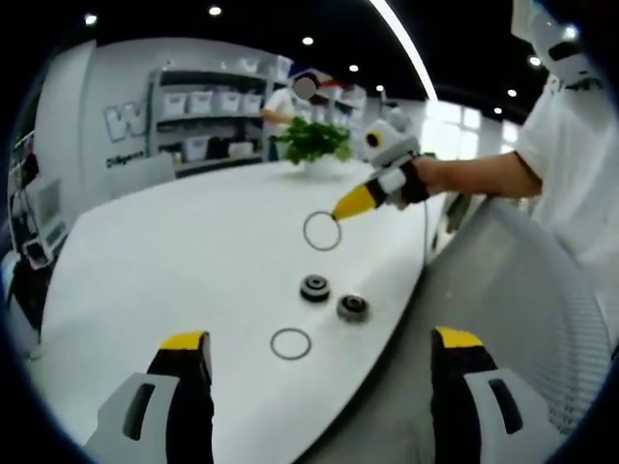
> So how far away from us is the point at (222, 107) in this picture (cm)? No need to be exact. Say it as you would aloud.
One hundred seventy-three centimetres.
> the point at (480, 237) or the point at (250, 150) nearer to camera
The point at (480, 237).
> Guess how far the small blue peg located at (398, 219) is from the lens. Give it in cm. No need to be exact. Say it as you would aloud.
Small blue peg not visible.
> What depth would a depth sensor at the camera report for the wheels located at (314, 288) (cm)? No need to be exact. Say it as you would aloud.
Twenty-seven centimetres.
